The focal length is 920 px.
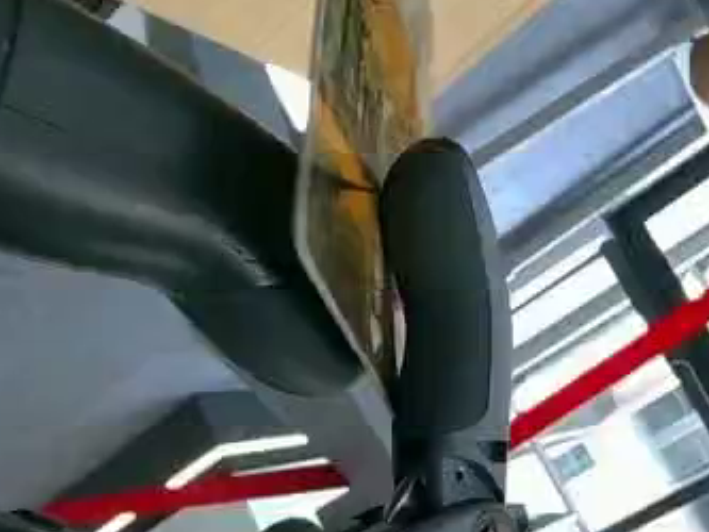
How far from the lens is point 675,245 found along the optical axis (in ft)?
12.779

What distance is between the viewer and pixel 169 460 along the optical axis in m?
3.344

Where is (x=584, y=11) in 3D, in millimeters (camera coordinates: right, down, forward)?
(580, -632, 2341)

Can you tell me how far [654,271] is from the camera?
3737 millimetres

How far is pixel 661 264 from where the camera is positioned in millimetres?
3745

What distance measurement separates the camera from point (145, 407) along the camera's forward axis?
10.419ft

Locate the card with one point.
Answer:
(360, 103)

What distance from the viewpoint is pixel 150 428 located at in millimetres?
3346

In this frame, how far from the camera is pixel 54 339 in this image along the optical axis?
97.74 inches

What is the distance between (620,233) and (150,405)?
2012 mm

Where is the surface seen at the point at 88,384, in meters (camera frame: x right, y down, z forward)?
(-0.787, 0.358, 2.789)

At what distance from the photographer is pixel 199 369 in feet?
10.217
